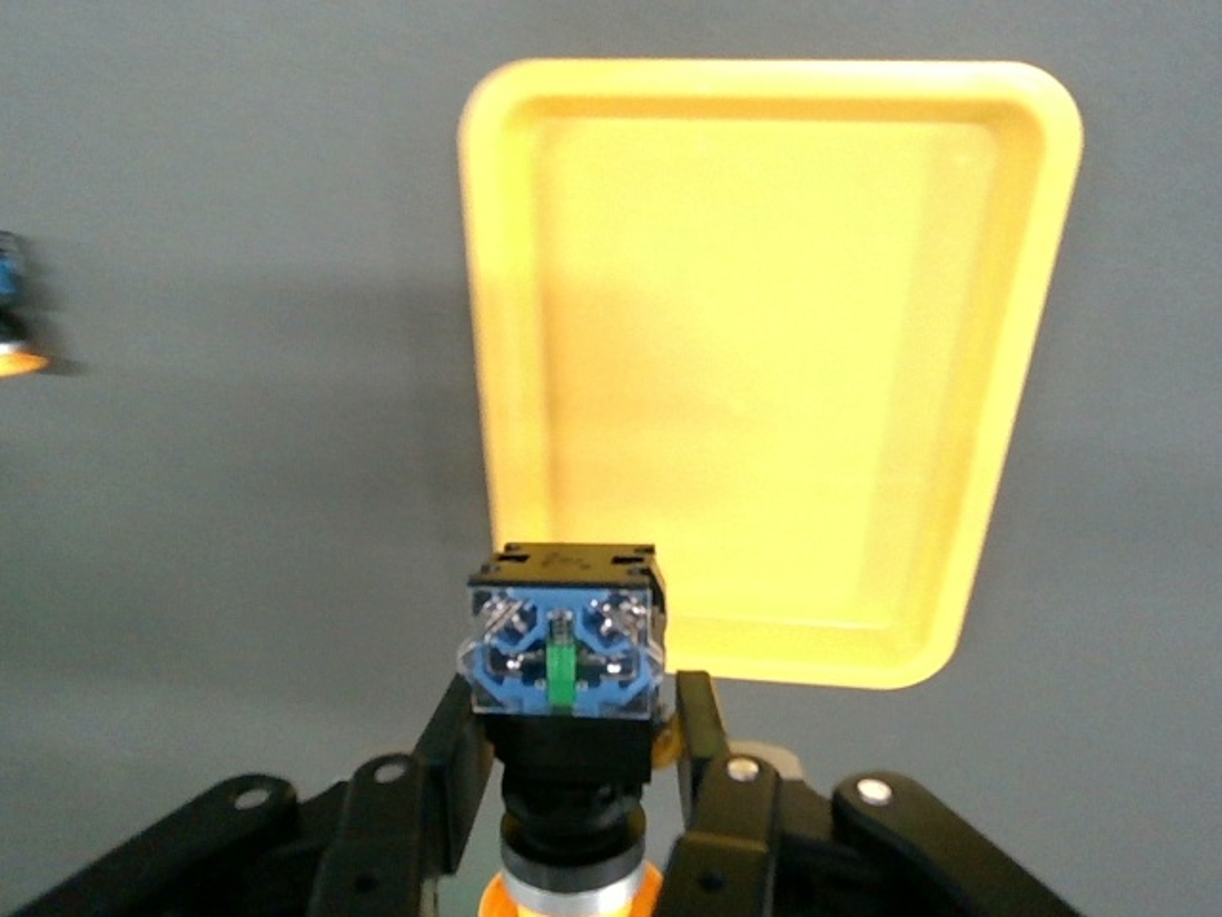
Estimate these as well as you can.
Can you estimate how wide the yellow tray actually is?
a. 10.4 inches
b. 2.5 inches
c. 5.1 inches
a
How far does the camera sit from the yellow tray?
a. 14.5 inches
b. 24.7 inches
a
